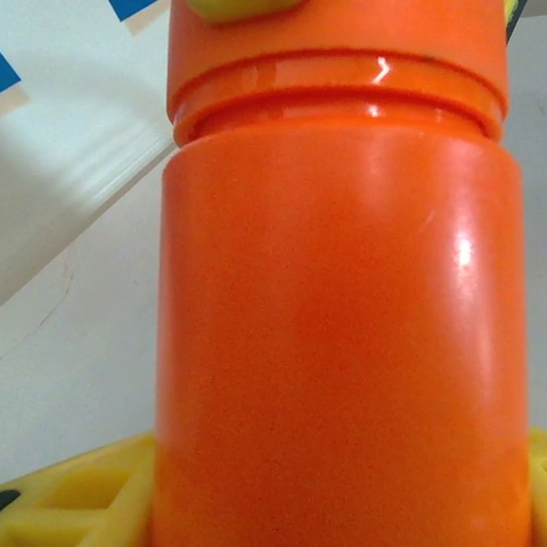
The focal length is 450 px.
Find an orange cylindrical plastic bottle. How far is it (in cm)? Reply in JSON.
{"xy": [343, 401], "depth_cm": 5.4}
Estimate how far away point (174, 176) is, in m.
0.064
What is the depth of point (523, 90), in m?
0.388
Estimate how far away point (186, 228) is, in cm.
6.1
